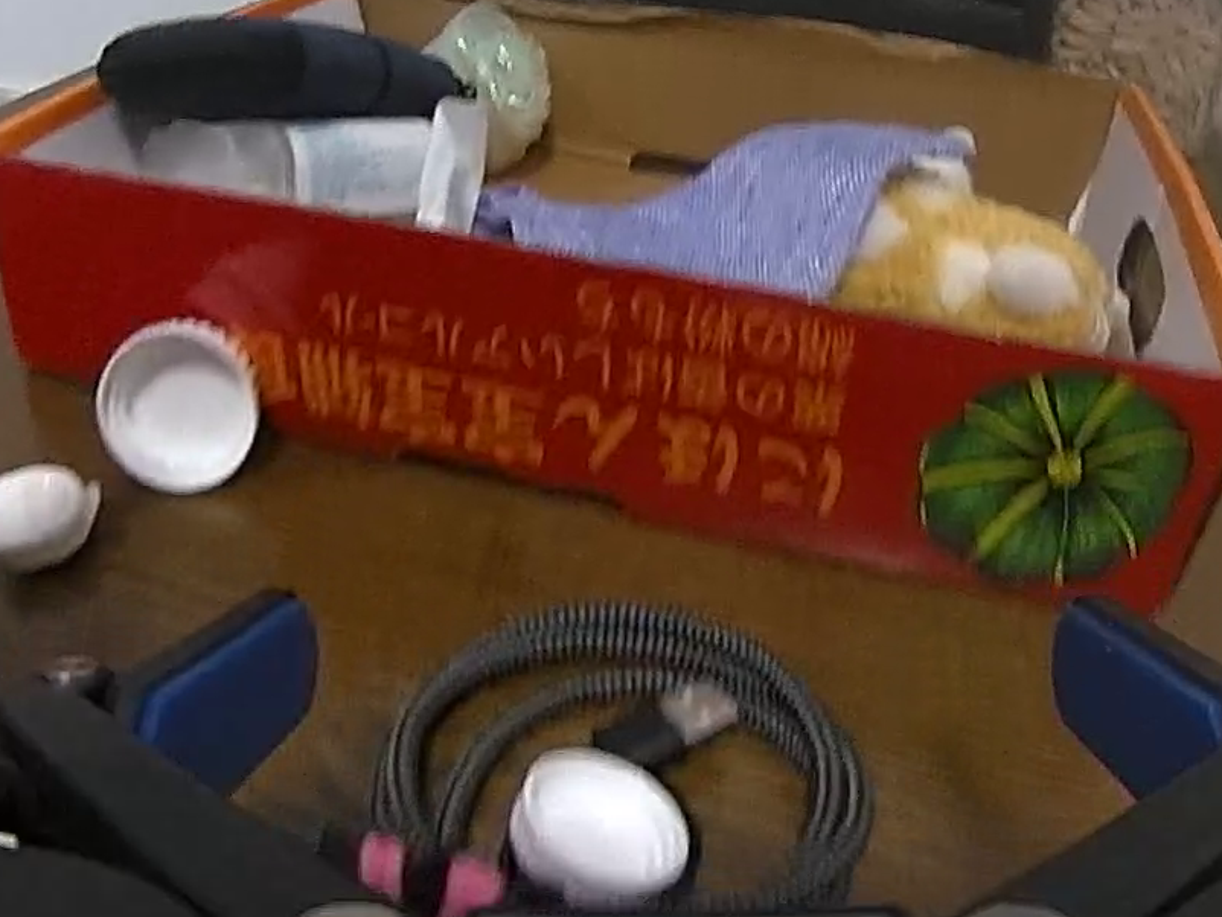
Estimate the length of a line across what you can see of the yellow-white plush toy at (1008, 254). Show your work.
True size ~ 6.8 cm
Opposite edges: (866, 226), (1104, 273)
Size in pixels = sqrt((1104 - 866)**2 + (273 - 226)**2) = 243 px
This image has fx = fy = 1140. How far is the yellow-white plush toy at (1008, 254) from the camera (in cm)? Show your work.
Distance = focal length * true size / size in pixels = 1140 * 6.8 / 243 = 31.9 cm
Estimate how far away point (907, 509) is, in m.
0.246
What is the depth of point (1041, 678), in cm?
23.2
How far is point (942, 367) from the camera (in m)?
0.225
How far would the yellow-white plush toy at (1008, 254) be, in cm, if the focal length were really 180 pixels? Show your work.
Distance = focal length * true size / size in pixels = 180 * 6.8 / 243 = 5.0 cm
